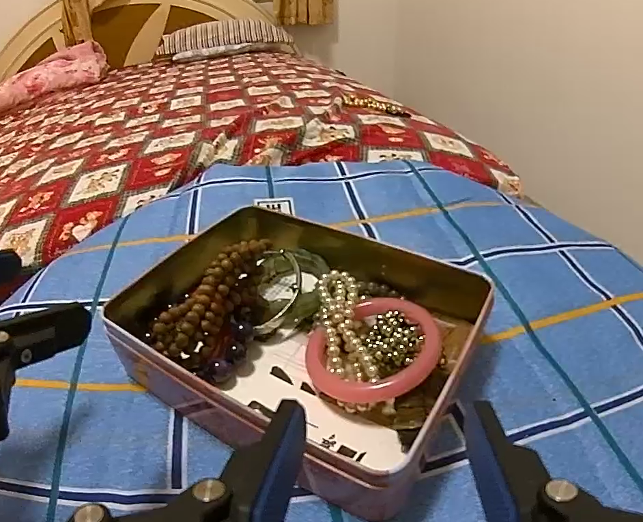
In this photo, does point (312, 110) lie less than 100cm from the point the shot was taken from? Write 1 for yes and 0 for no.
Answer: 1
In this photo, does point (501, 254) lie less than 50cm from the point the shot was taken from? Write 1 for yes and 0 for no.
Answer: 1
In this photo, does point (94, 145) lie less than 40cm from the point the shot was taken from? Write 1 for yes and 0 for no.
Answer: 0
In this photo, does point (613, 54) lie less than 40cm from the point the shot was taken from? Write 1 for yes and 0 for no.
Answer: 0
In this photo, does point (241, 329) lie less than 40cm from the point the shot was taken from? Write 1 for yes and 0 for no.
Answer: 1
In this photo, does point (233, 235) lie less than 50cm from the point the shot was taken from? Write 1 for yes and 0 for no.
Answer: 1
